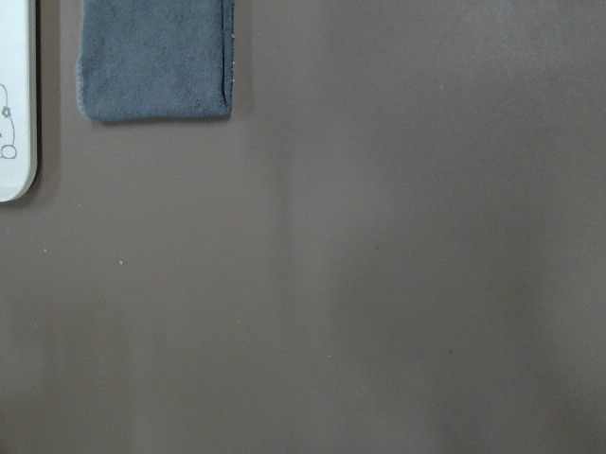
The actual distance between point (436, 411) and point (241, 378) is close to 13.3 cm.
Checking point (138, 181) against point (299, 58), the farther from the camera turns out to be point (138, 181).
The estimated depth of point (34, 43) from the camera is 35.4 cm.
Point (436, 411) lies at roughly 26.7 cm from the camera.
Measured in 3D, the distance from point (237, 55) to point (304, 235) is 13.0 cm.
